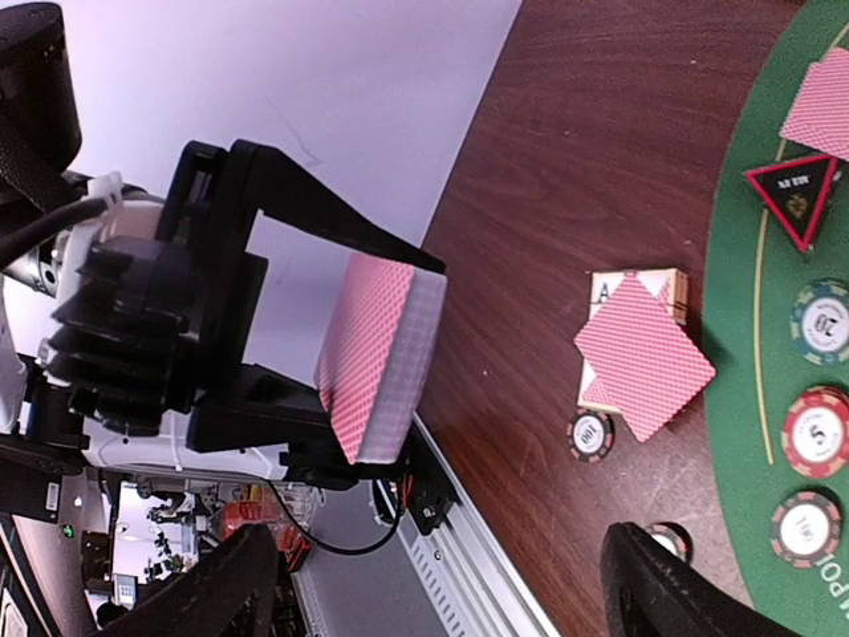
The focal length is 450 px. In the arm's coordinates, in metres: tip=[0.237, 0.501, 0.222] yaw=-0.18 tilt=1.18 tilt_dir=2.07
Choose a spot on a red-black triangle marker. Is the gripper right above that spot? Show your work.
Red-black triangle marker: pixel (793, 189)
Going straight down, the gripper lands at: (748, 484)
Gap right in the picture ≈ 0.072 m
Gap up in the picture ≈ 0.145 m
Picture right, in the arm's axes = (cos(yaw), sin(yaw)) = (cos(-0.18), sin(-0.18)) = (0.984, -0.179)
Picture up, in the arm's axes = (-sin(yaw), cos(yaw)) = (0.179, 0.984)
Move = gap right · picture right + gap up · picture up = 0.072 · (0.984, -0.179) + 0.145 · (0.179, 0.984) = (0.097, 0.130) m
Target = tip + move = (0.237, 0.501) + (0.097, 0.130) = (0.334, 0.631) m
Length of the move = √(0.097² + 0.130²) = 0.162 m
Lined up (within 0.02 m)? 0.162 ≥ 0.02, so no
